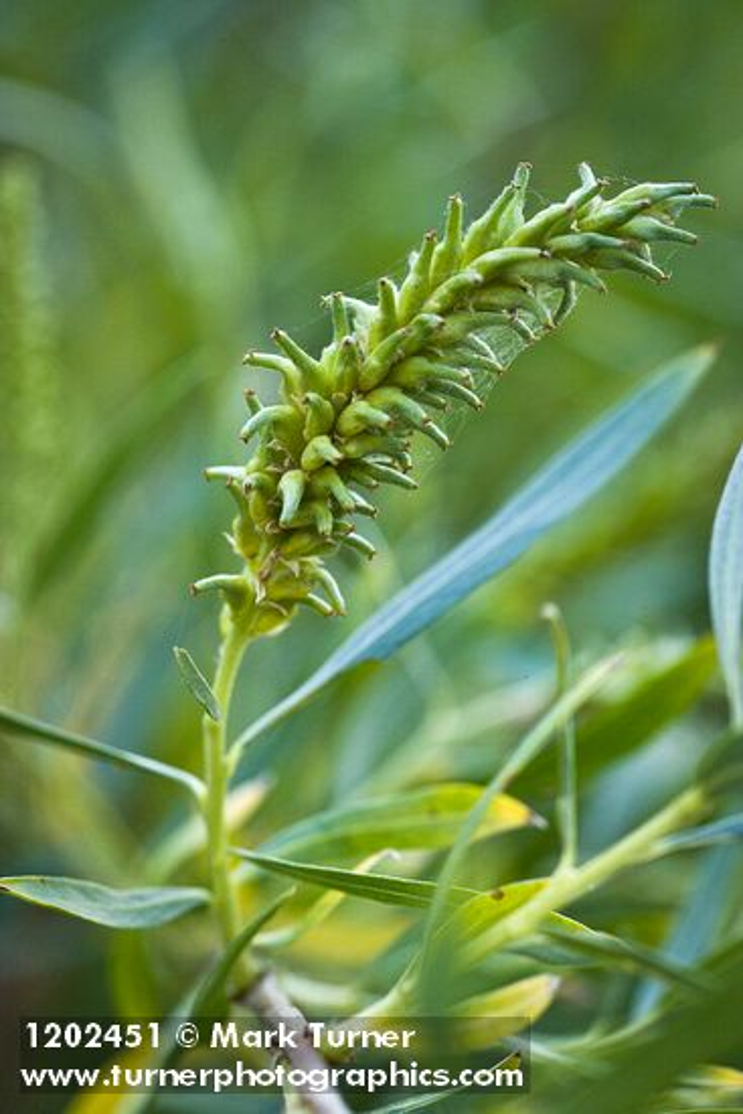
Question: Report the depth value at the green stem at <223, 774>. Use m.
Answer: 0.163 m.

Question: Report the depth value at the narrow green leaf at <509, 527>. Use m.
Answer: 0.179 m.

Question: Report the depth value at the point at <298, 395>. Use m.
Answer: 0.152 m.

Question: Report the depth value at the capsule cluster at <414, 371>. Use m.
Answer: 0.148 m.

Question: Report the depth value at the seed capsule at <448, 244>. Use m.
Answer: 0.148 m.

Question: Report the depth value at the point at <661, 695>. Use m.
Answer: 0.197 m.

